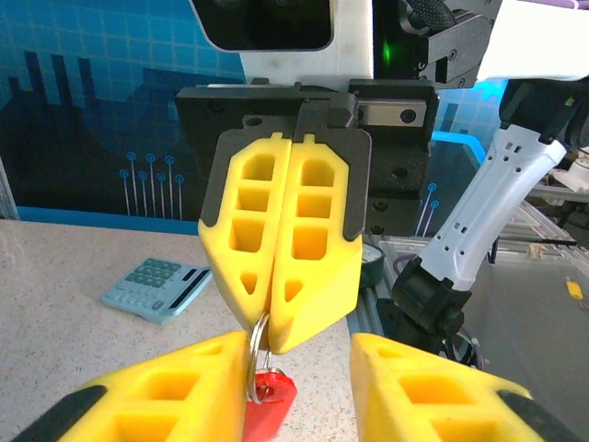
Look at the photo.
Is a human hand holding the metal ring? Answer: No, the ring is held by a robot gripper.
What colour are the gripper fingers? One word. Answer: Yellow
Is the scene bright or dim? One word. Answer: Bright
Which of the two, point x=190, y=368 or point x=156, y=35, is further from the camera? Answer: I'd go with point x=156, y=35.
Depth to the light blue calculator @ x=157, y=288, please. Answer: The light blue calculator @ x=157, y=288 sits about 543mm away.
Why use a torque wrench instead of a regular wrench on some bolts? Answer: It lets you tighten the bolt to a set torque, so it isn't left loose or overtightened.
